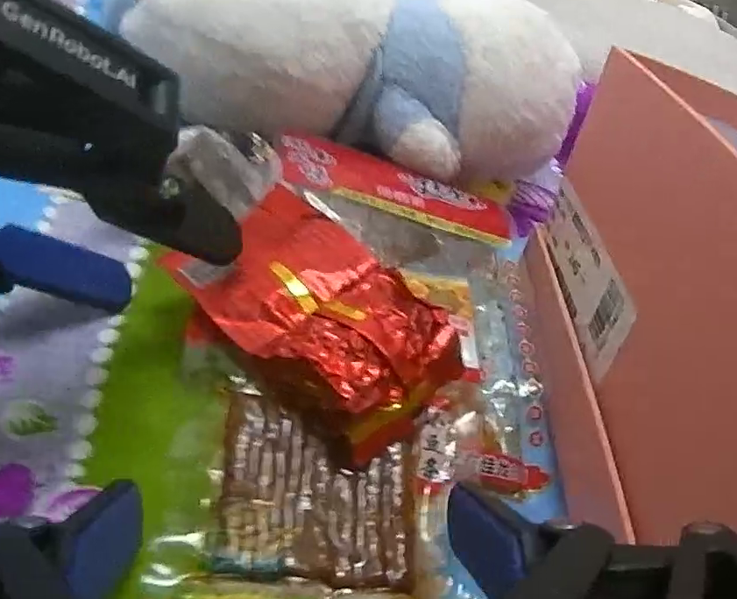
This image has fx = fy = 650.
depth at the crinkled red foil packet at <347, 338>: 190 mm
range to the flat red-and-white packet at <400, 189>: 279 mm
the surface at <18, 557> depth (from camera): 73 mm
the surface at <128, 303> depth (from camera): 224 mm
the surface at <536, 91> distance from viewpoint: 294 mm
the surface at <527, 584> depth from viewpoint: 76 mm
